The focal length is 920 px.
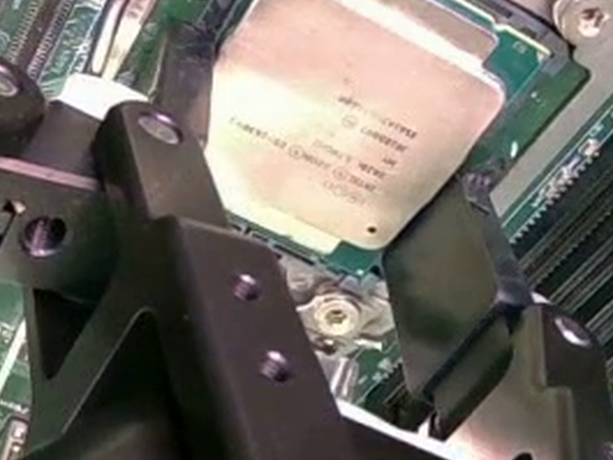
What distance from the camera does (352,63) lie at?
0.453 feet

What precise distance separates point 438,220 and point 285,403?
0.08 meters

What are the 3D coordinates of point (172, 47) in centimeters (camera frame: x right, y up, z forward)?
(-2.0, 2.7, 13.3)

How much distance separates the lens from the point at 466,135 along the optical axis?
0.15 meters

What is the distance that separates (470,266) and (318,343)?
5.2 centimetres

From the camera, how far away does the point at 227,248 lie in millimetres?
88

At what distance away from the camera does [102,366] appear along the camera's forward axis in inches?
3.56

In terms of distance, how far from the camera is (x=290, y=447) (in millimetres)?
71

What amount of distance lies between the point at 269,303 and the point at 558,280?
0.335ft

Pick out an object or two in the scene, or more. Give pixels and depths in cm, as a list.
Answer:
- cpu (375, 95): 14.2 cm

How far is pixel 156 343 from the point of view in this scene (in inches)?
3.29

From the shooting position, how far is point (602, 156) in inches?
6.20

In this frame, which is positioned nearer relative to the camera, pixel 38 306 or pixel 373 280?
pixel 38 306

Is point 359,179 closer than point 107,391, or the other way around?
point 107,391

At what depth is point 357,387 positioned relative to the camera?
0.19 metres

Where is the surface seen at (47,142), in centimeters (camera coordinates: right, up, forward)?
(-3.1, 1.0, 10.7)

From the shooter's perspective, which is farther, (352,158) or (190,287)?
(352,158)

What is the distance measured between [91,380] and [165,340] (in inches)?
0.60
